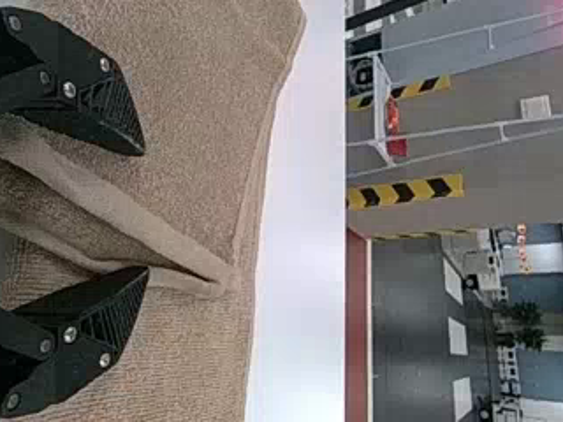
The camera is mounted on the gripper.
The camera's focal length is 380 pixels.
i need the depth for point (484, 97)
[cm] 199 centimeters.
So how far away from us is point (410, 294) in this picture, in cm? 404 centimeters.
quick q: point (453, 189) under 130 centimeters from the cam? No.
